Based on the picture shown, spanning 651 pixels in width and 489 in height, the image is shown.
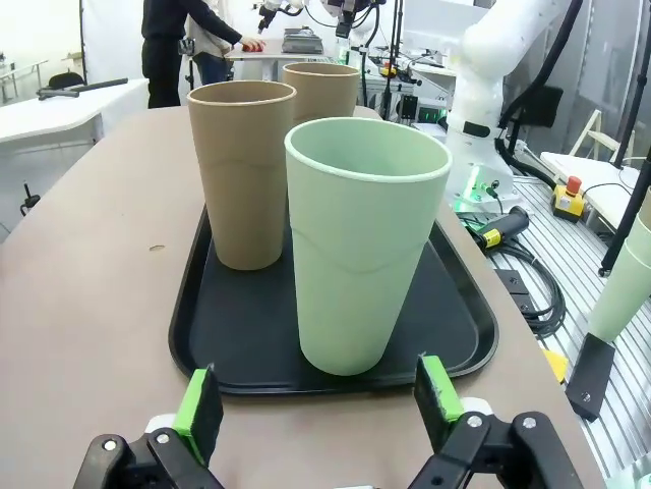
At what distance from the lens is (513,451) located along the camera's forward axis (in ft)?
0.28

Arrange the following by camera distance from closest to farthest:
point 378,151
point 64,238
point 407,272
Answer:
point 407,272
point 378,151
point 64,238

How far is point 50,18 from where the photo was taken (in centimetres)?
321.0

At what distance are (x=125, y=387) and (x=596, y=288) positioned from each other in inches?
29.47

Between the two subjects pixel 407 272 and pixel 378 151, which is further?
pixel 378 151

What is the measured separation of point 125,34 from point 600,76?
3843mm

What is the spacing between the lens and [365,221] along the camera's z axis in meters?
0.16

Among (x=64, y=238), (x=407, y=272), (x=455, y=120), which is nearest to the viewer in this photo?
(x=407, y=272)

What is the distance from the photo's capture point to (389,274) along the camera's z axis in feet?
0.61

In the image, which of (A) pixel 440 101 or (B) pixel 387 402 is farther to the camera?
(A) pixel 440 101

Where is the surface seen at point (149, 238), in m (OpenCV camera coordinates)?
(-0.190, -0.010, 0.373)

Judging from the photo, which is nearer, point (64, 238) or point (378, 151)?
point (378, 151)

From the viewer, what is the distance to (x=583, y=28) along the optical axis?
227.7 cm

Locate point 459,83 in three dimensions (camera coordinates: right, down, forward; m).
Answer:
(0.288, -0.347, 0.689)

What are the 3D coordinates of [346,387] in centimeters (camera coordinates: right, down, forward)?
(1.6, 9.4, 23.5)

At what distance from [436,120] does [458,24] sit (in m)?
0.75

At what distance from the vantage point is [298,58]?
1854mm

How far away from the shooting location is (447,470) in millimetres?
76

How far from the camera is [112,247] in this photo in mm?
356

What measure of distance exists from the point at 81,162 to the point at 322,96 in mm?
462

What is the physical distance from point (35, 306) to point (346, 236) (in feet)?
1.03

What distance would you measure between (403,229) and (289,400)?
5.73 inches

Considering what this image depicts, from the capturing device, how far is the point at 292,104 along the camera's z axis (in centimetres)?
26.1
